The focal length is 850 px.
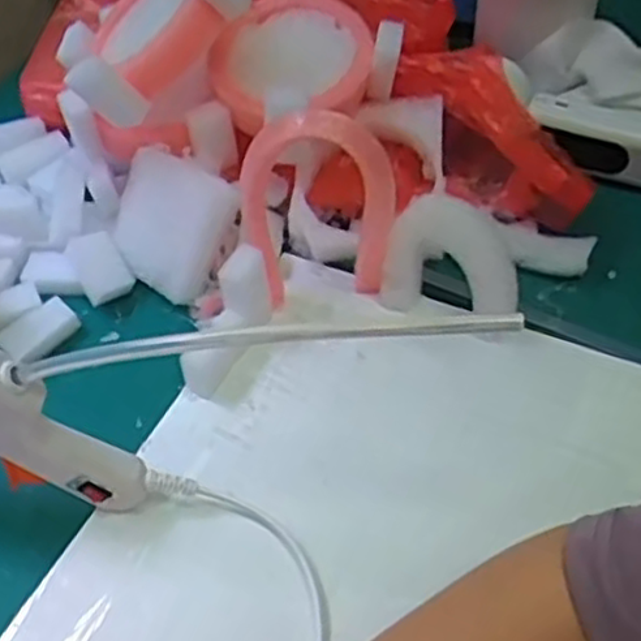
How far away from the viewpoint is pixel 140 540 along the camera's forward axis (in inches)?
15.90

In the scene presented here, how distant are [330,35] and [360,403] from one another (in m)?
0.23

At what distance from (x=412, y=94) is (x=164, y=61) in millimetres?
158

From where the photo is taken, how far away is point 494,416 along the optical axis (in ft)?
1.48

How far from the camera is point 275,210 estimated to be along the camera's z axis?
1.821 feet

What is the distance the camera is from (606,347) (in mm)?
482

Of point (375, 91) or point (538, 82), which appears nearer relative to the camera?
point (375, 91)

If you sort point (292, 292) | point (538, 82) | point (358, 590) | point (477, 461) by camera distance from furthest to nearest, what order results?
1. point (538, 82)
2. point (292, 292)
3. point (477, 461)
4. point (358, 590)

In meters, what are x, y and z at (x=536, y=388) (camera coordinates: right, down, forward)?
(0.114, 0.037, 0.461)

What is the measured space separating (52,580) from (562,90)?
1.487 ft

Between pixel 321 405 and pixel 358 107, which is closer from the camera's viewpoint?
pixel 321 405

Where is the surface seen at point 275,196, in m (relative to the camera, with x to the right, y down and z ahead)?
(-0.029, -0.078, 0.547)

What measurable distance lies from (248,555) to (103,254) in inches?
9.06

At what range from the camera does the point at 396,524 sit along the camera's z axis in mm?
410

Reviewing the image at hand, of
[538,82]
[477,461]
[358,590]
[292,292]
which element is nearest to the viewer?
[358,590]

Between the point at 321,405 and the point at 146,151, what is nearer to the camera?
the point at 321,405

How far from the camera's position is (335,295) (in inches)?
20.15

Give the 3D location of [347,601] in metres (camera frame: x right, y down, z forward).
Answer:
(0.012, 0.129, 0.380)

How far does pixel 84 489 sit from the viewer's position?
1.312ft

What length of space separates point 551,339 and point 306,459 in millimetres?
156

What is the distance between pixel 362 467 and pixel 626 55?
1.093 feet

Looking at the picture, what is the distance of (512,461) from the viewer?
0.44m

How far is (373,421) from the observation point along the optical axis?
0.45 meters
